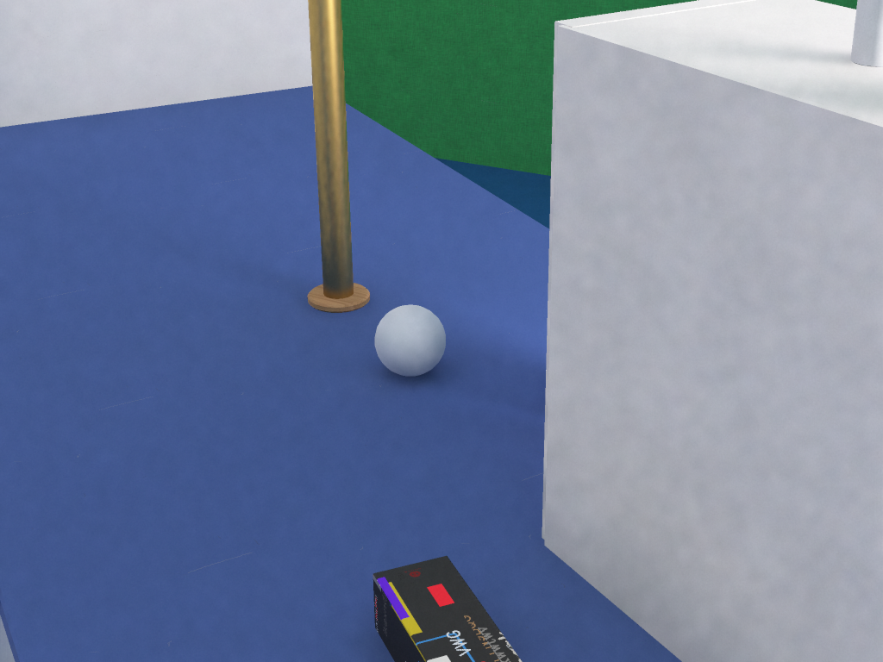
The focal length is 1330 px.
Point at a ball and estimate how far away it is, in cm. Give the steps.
Pixel: (410, 340)
Opposite edges: (374, 340), (445, 340)
Size in the image = 445 − 374 = 71 px
Actual size ≈ 5.5 cm
Distance = focal length × actual size / size in the image = 1330 × 5.5 / 71 = 103.0 cm
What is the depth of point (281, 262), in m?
1.29
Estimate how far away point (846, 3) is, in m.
3.60
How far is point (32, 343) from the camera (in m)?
1.13
